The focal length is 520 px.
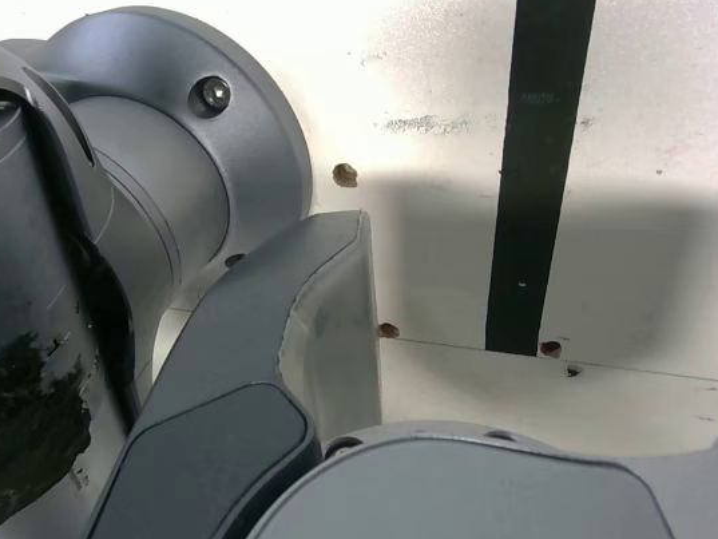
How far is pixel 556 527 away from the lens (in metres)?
0.05

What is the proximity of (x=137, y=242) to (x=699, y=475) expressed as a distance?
0.393 feet

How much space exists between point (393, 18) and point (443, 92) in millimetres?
26

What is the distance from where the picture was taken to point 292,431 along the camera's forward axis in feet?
0.22

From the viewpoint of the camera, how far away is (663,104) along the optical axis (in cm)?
14.4

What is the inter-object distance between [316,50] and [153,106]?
0.05 m

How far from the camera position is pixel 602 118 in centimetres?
15.0

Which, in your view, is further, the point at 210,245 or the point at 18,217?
the point at 210,245

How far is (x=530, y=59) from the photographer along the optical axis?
146 mm

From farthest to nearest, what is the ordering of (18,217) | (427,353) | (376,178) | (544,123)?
(427,353) → (376,178) → (544,123) → (18,217)

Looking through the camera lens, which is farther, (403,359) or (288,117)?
(403,359)

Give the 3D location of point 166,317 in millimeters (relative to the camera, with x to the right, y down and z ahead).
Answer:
(-91, 23, 247)

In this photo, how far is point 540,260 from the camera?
0.596 feet

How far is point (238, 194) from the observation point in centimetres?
17.0

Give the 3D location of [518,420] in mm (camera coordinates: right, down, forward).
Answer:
(70, 67, 229)

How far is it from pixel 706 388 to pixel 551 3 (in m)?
0.15

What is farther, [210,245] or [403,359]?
[403,359]

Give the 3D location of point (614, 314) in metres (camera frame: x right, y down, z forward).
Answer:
(0.092, 0.016, 0.187)

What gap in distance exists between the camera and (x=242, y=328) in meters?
0.08

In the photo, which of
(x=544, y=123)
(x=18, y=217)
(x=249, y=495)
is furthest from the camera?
(x=544, y=123)

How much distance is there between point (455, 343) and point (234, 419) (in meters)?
0.15

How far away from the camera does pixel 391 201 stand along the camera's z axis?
18.3cm

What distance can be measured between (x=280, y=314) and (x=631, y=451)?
0.20 meters
